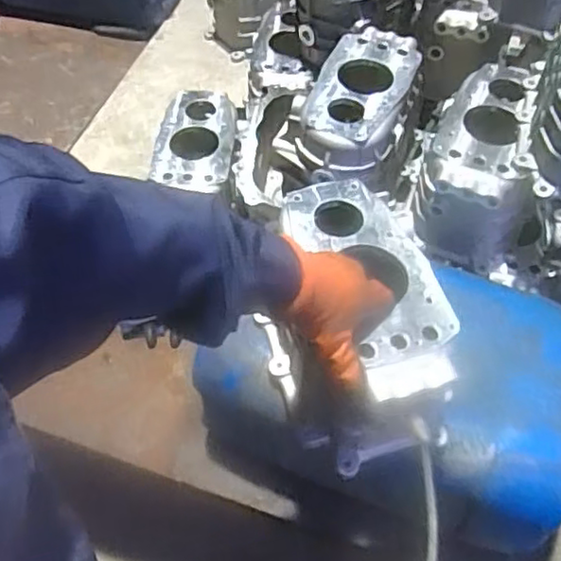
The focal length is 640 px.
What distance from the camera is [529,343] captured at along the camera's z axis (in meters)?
0.751

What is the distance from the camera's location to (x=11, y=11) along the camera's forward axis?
5.099 ft

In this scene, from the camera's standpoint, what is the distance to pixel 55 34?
1.513 meters

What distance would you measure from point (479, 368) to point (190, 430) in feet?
1.416

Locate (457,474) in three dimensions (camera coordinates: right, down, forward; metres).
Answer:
(0.192, 0.210, 0.702)

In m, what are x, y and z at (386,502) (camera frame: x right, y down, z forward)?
(0.133, 0.278, 0.815)

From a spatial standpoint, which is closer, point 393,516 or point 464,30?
point 393,516

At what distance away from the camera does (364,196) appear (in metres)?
0.688

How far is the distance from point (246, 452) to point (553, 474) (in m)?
0.384

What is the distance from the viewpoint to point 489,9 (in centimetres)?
95.9

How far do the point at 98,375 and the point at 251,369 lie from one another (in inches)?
13.29

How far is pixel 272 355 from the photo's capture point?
0.738 meters

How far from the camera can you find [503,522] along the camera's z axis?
0.739 meters

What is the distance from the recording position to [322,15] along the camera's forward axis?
1072 millimetres

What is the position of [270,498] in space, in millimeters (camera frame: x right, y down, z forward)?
(-13, 290, 874)

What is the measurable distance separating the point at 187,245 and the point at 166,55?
46.36 inches

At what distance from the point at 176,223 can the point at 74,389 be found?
0.632 meters

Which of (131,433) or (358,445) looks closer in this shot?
(358,445)

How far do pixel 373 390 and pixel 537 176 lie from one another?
39.2 cm

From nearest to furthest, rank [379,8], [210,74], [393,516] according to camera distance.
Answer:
[393,516] < [379,8] < [210,74]

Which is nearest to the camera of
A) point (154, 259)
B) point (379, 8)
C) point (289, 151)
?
point (154, 259)

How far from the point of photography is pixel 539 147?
0.769 metres
